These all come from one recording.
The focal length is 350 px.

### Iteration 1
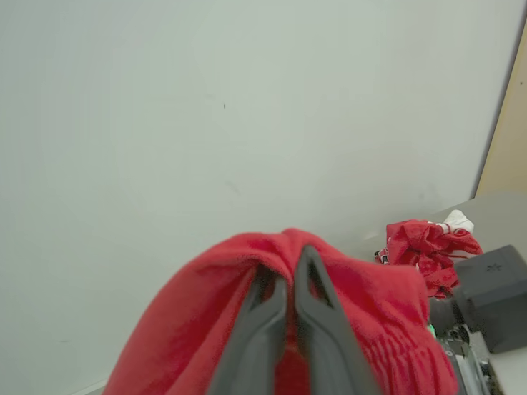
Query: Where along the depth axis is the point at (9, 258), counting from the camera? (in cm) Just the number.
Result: 53.2

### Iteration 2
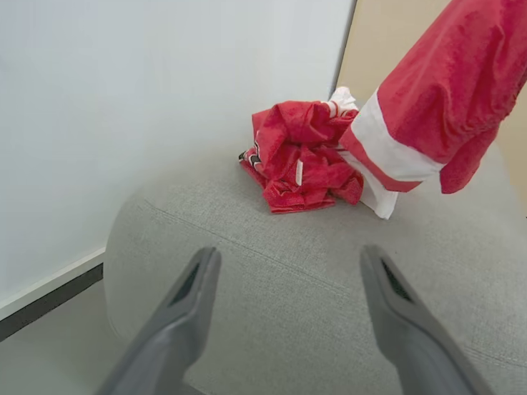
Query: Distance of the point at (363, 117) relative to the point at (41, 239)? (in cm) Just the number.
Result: 56.0

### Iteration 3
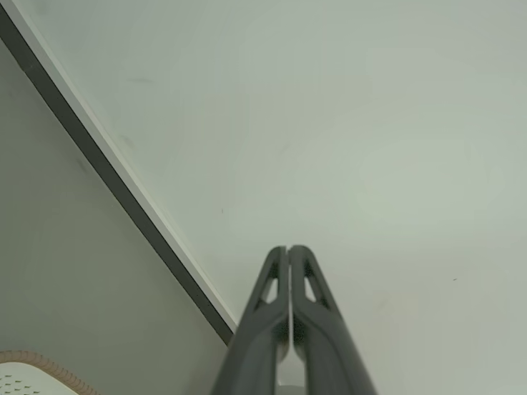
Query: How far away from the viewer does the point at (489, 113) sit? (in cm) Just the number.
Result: 56.1
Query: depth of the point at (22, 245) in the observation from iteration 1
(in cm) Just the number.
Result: 53.8
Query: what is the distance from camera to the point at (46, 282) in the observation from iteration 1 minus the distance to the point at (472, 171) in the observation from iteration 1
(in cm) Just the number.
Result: -101.8
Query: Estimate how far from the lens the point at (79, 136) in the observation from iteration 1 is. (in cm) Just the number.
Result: 55.6
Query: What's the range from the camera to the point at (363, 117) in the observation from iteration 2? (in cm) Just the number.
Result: 34.2
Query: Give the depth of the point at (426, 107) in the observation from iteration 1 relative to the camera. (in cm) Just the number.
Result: 116.5
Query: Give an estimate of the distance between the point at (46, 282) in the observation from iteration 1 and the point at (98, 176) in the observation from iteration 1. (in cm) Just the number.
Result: 19.4
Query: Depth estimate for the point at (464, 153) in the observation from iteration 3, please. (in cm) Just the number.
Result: 59.6
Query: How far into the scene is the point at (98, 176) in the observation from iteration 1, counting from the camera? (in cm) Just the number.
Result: 58.7
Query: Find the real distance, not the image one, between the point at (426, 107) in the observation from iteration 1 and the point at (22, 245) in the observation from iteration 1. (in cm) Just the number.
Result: 117.4
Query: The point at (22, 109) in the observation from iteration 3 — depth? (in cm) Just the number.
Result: 63.1
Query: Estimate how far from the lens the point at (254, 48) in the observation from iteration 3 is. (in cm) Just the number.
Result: 57.8
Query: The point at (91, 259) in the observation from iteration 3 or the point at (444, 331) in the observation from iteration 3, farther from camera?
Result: point at (444, 331) in the observation from iteration 3
